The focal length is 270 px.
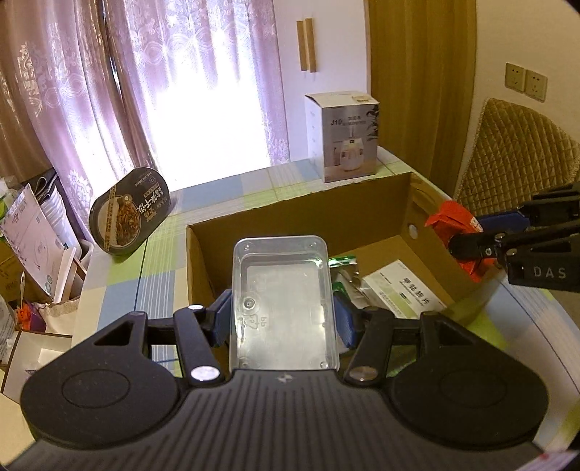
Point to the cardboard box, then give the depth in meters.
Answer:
[363,203], 0.384 meters

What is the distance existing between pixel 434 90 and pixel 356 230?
2.202ft

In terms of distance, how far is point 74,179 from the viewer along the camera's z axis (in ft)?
3.818

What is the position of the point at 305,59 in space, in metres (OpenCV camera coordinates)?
(0.076, -0.675, 0.910)

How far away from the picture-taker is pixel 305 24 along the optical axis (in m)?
0.784

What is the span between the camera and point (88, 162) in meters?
1.147

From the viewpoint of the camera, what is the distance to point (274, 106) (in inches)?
54.54

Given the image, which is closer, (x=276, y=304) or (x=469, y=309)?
(x=276, y=304)

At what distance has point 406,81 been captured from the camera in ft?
2.168

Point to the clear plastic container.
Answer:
(283, 290)

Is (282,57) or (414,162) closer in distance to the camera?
(414,162)

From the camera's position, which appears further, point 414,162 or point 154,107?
point 154,107

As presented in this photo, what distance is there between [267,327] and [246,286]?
0.087 ft

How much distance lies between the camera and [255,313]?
0.135 m

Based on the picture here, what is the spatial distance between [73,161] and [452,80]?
1795 millimetres

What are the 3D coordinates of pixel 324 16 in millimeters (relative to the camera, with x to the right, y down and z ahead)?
(129, -717, 687)

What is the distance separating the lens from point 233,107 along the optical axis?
51.88 inches

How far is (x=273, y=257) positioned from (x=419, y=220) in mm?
317

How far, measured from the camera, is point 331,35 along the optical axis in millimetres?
706
